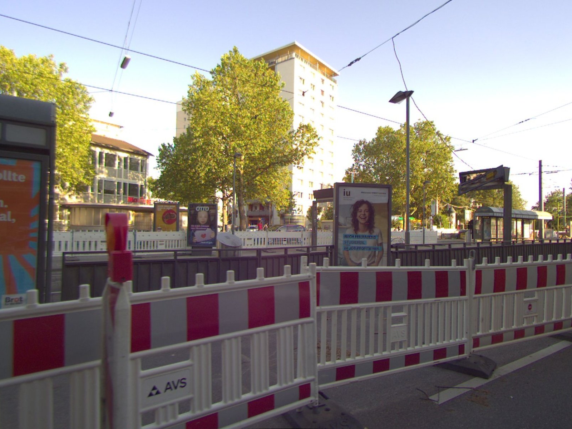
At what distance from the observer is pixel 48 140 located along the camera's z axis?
438cm

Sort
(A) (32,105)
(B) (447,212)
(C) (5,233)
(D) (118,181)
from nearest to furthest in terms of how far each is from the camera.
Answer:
1. (C) (5,233)
2. (A) (32,105)
3. (D) (118,181)
4. (B) (447,212)

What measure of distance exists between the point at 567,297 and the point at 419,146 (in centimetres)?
4765

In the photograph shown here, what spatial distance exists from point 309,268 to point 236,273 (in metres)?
1.94

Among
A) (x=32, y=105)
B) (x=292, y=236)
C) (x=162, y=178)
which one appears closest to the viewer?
(x=32, y=105)

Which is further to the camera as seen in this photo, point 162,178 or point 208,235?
point 162,178

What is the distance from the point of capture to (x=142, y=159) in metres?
55.0

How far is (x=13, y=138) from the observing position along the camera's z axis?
422 cm

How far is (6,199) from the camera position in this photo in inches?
164

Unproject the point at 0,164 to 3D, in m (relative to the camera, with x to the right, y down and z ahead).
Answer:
(-3.30, -0.55, 4.15)

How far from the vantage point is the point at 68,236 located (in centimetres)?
1368

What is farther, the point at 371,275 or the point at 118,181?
the point at 118,181

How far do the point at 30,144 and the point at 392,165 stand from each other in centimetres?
5181

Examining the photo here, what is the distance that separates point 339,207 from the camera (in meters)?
7.79

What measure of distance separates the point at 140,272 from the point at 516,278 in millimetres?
4834

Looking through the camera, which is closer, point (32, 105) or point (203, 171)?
point (32, 105)

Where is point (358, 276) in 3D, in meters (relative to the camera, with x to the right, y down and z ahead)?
(1.62, 1.33, 7.80)

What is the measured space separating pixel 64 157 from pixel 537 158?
1882 inches

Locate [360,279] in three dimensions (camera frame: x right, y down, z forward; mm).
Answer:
(1672, 1389, 7843)

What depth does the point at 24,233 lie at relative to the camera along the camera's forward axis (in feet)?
13.9

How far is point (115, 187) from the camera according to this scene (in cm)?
5132

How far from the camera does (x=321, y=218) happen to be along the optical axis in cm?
7219

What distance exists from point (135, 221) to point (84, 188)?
1251 centimetres
